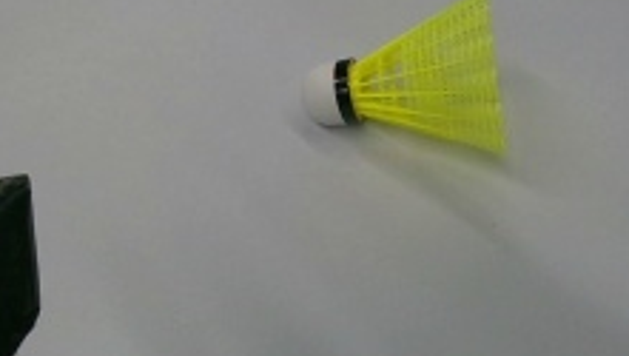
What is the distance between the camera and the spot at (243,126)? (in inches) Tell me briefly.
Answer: Around 10.3 in.
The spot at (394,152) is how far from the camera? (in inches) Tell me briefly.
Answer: Approximately 9.9 in.
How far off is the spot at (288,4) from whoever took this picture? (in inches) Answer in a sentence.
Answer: The spot at (288,4) sits about 12.2 in away.
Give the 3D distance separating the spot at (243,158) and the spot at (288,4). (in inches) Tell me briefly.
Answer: Close to 4.0 in.
